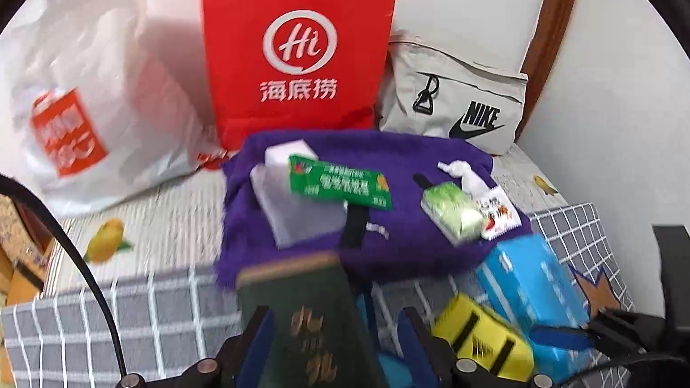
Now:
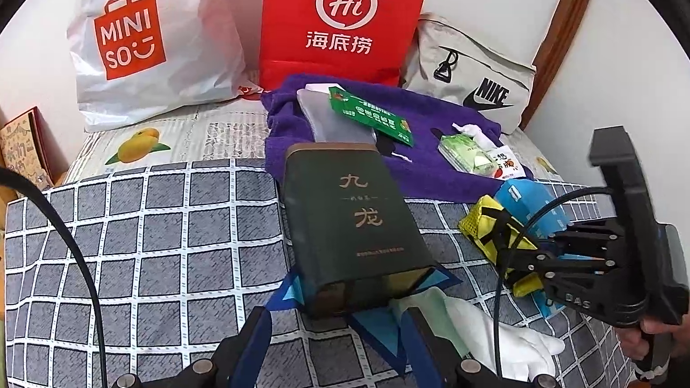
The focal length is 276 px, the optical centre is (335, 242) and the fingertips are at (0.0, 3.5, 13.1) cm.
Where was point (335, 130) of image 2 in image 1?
[298, 211]
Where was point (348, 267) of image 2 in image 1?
out of view
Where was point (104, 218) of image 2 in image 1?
[86, 339]
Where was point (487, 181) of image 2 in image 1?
[475, 248]
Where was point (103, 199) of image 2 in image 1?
[80, 318]
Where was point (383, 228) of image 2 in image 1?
[337, 381]
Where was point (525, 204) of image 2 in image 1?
[516, 277]
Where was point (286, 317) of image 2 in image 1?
out of view
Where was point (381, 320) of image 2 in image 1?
out of view
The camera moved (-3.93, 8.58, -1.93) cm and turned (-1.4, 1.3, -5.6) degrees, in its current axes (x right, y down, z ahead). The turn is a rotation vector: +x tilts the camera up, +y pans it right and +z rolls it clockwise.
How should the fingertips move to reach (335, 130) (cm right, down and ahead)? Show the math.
In image 1: (298, 211)
Lens distortion: too large to triangulate
Depth ~ 28.0 cm
Right of the camera ~ -0.1 cm
Down from the camera ~ -12.2 cm
Offset = (right, down, depth) - fingertips = (-0.1, -12.2, 28.0) - (0.0, 3.5, 13.1) = (-0.1, -15.7, 14.9) cm
Between the fingers? no
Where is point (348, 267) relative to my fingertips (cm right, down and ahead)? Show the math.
In image 1: out of view, so can't triangulate
Depth ~ 15.1 cm
Right of the camera = (x - centre x) * depth / focal length = (348 - 335) * 15.1 / 276 = 0.7 cm
Down from the camera = (y - centre y) * depth / focal length = (267 - 242) * 15.1 / 276 = 1.4 cm
Offset = (right, down, depth) - fingertips = (0.7, 1.4, 15.1) - (0.0, 3.5, 13.1) = (0.7, -2.1, 2.0) cm
Between the fingers? no
